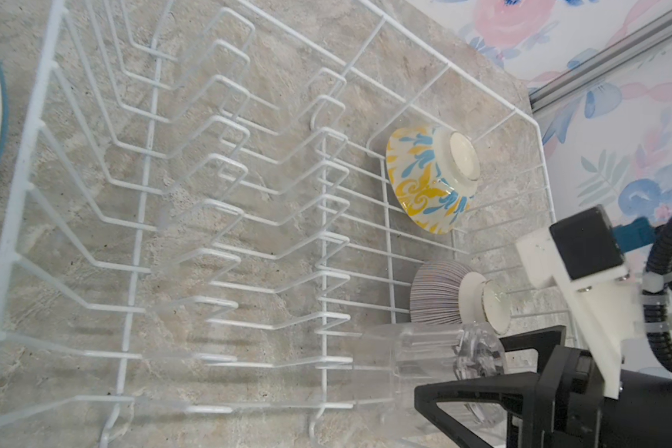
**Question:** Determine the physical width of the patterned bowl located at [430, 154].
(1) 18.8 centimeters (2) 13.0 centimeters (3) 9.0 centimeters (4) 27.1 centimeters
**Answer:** (3) 9.0 centimeters

